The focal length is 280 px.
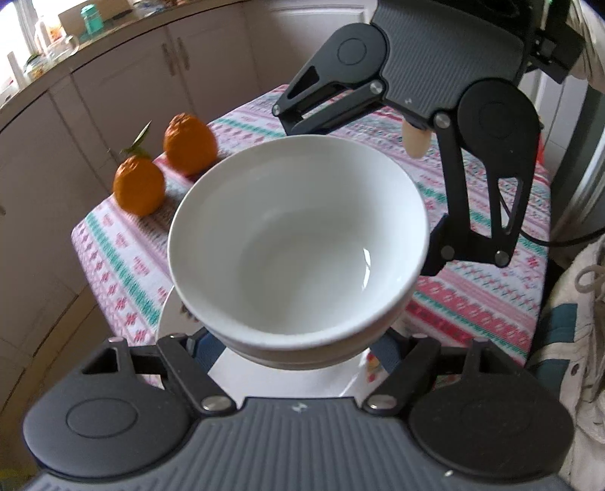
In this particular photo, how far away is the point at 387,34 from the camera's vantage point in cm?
10.8

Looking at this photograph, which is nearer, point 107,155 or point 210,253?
point 210,253

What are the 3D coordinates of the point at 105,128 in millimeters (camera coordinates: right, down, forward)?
(-645, -416, 702)

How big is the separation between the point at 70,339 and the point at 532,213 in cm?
144.1

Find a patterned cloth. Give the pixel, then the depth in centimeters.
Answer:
[472, 301], 22.1 centimeters

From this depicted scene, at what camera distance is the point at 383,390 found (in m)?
0.063

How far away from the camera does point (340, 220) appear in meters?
0.148

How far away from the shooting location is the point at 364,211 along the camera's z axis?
0.140 m

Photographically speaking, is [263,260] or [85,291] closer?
[263,260]

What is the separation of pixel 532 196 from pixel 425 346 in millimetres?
358

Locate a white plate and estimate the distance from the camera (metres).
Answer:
(283,377), 0.190 metres

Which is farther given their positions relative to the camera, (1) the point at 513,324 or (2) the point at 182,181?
(2) the point at 182,181

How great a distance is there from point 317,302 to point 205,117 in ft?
3.715

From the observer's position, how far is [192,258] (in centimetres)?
11.3

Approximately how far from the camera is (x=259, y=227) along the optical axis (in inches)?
5.84

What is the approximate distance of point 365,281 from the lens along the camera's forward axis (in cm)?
13.3

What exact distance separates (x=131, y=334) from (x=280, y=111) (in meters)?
0.247

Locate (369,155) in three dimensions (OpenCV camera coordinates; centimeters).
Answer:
(3.4, -4.8, 12.9)

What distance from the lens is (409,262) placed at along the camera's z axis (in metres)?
0.094
